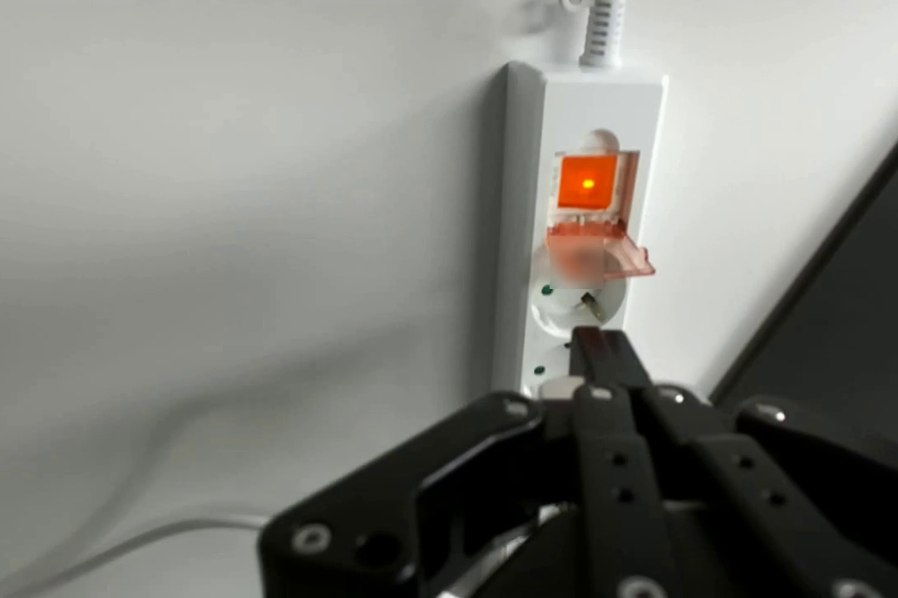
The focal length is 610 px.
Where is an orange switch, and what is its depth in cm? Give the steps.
Location: (586, 177)
Endpoints: (585, 209), (589, 155)
Size in pixels = √((589 − 585)² + (209 − 155)²) = 54 px
True size ≈ 2.1 cm
Depth = focal length × true size ÷ size in pixels = 610 × 2.1 ÷ 54 = 23.7 cm
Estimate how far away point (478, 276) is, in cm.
27.9
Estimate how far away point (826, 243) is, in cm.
32.0
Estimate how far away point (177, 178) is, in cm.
22.9
